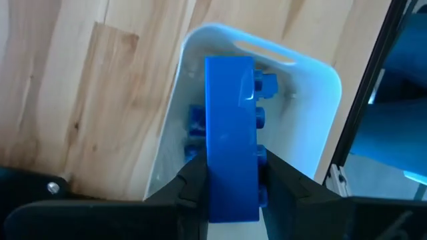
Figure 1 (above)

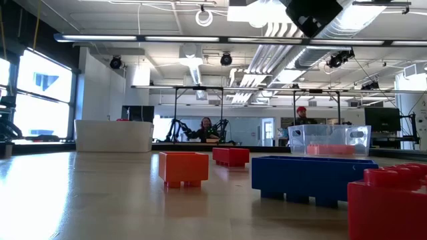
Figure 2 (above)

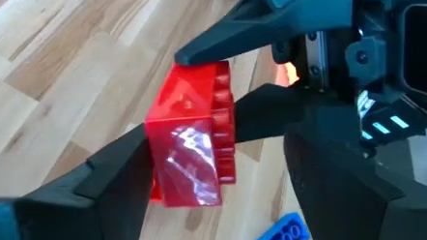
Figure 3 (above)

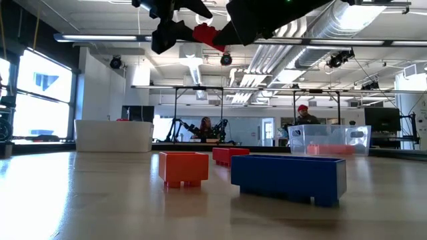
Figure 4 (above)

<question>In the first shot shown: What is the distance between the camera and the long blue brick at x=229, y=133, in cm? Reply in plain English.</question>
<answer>The depth is 8.5 centimeters.</answer>
